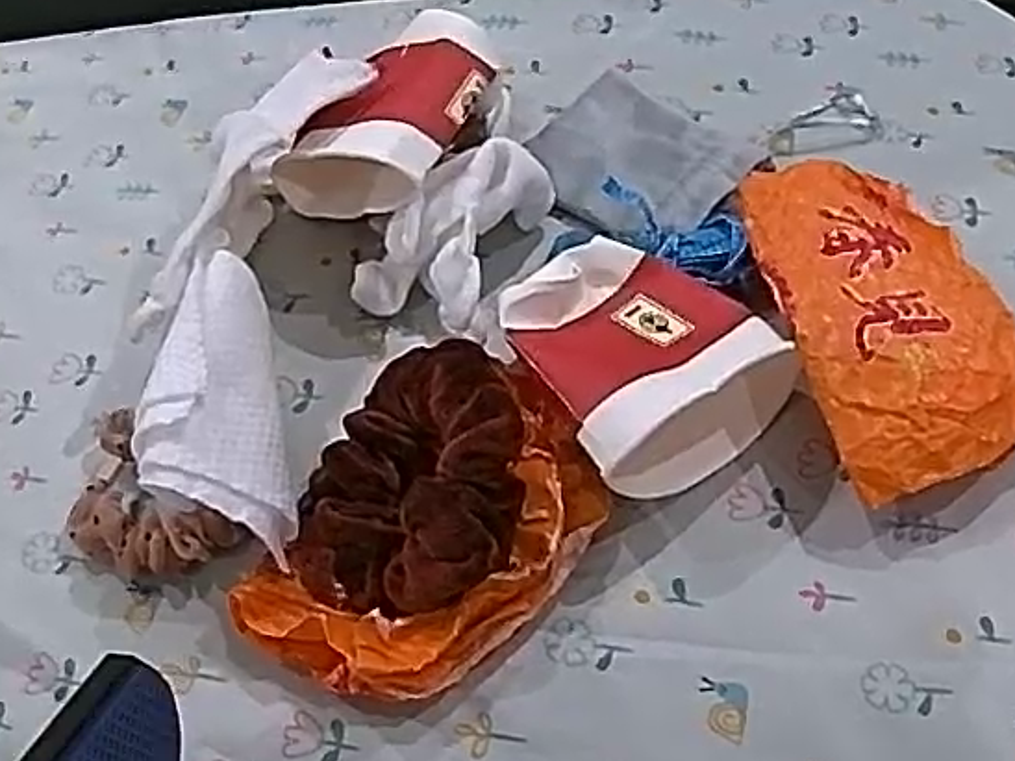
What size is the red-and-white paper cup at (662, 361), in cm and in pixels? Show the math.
Physical size ≈ 9.4 cm
Opposite edges: (584, 246), (732, 463)
Size in pixels = √((732 − 584)² + (463 − 246)²) = 263 px
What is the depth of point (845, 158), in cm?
47.9
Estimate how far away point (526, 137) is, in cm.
50.0
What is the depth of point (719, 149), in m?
0.468
